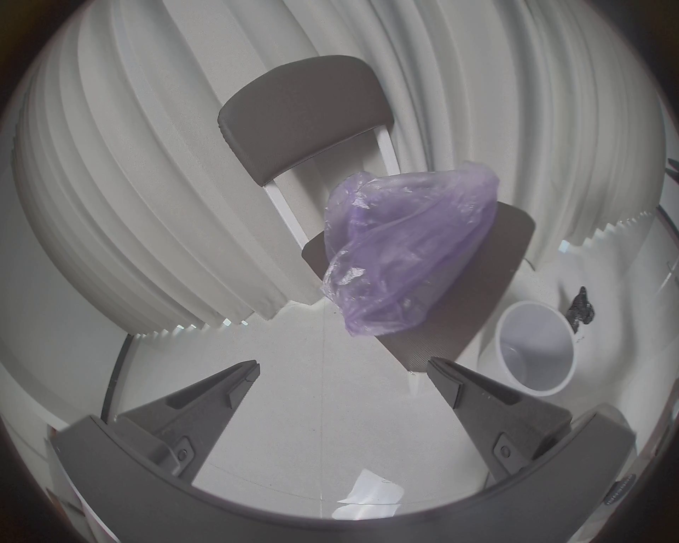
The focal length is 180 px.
For my depth test, please say which of the spot at (x=313, y=163) and the spot at (x=199, y=339) is the farther object.

The spot at (x=199, y=339)

Camera distance of the spot at (x=343, y=421)?

49.7 centimetres

Quick one: the spot at (x=331, y=374) or the spot at (x=435, y=415), which is farther out from the camera?

The spot at (x=331, y=374)

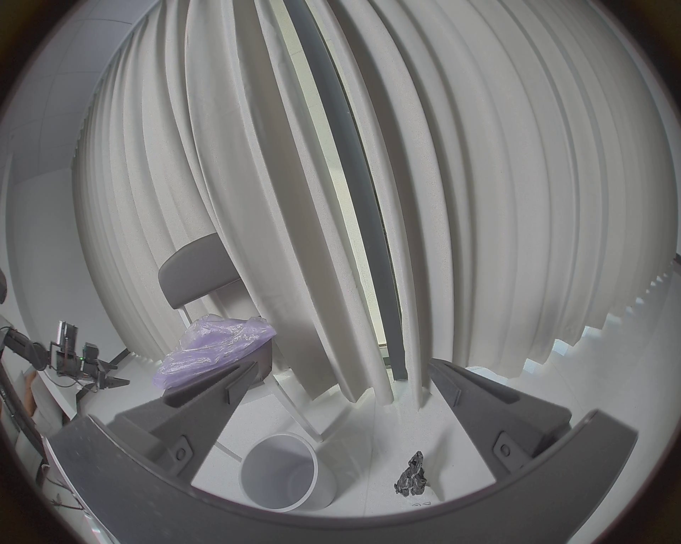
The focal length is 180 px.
Camera distance of the spot at (x=462, y=352)?

55.5 centimetres

Quick one: the spot at (x=361, y=193) or the spot at (x=292, y=278), which is farther out from the camera?

The spot at (x=292, y=278)

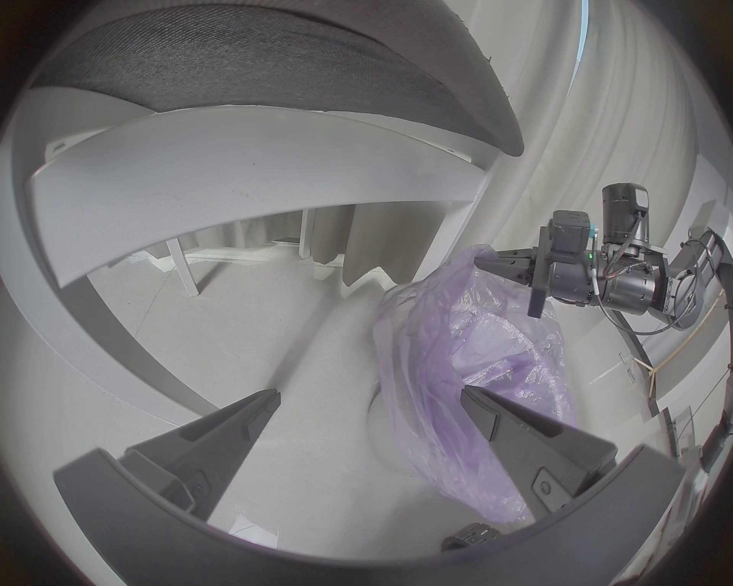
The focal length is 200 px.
Camera distance of the spot at (x=396, y=173)?

10.2 centimetres

Quick one: the spot at (x=205, y=303) or the spot at (x=245, y=274), which is farther out from the camera?

The spot at (x=245, y=274)

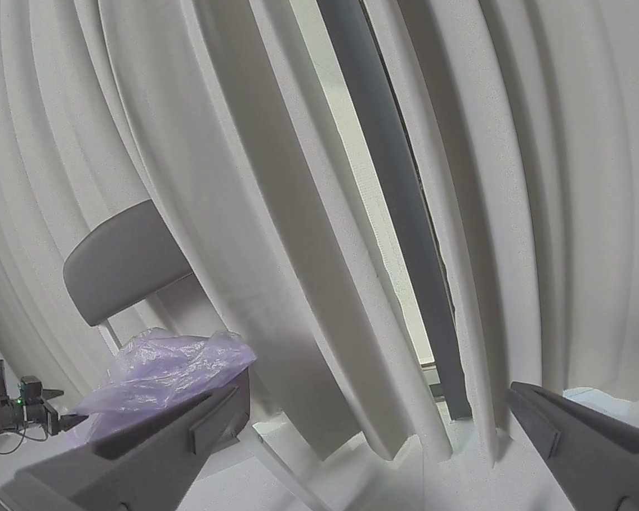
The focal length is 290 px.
Camera distance of the spot at (x=467, y=135)?

33.5 centimetres

Quick one: the spot at (x=515, y=165) or the spot at (x=403, y=233), which is farther out from the camera?

The spot at (x=403, y=233)

